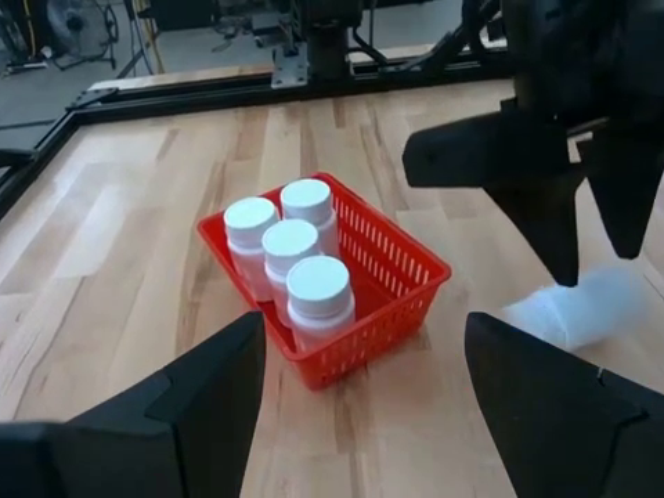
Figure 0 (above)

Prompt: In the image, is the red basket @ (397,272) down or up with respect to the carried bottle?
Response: down

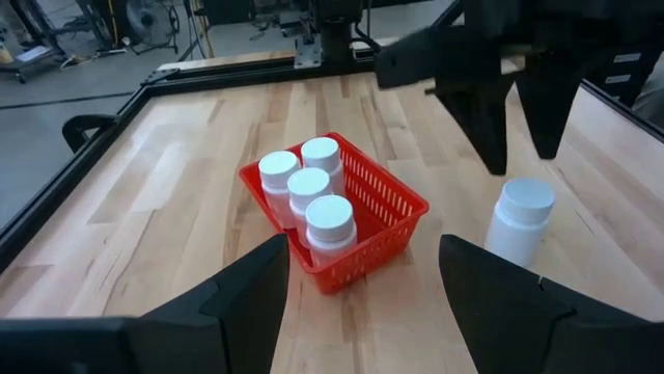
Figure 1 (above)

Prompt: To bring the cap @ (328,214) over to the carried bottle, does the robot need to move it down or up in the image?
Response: up

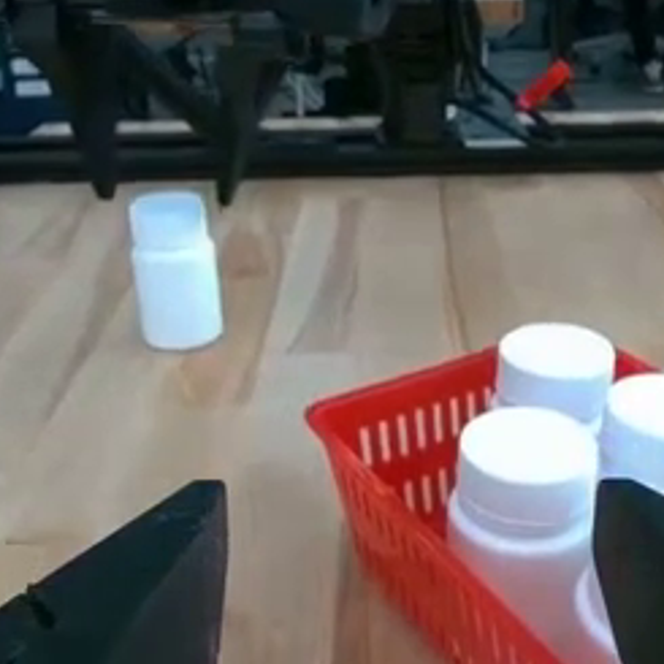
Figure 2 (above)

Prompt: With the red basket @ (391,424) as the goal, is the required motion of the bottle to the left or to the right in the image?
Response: right

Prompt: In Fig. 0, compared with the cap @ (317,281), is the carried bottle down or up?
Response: up

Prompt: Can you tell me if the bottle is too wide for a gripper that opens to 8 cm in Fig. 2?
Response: no

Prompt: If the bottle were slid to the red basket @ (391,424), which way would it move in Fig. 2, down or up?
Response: down

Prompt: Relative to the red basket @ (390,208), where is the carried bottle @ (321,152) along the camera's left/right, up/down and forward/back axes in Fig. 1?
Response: left by 6.3 cm / up by 5.2 cm / back by 0.0 cm

